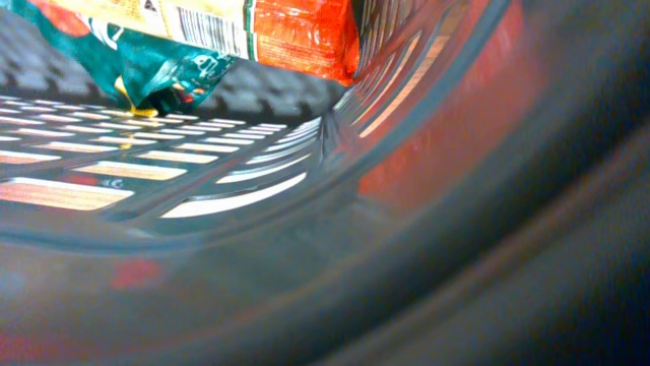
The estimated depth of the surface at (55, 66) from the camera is 30 cm.
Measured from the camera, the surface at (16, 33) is 29 cm away.
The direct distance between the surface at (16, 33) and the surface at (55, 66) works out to 4 cm.
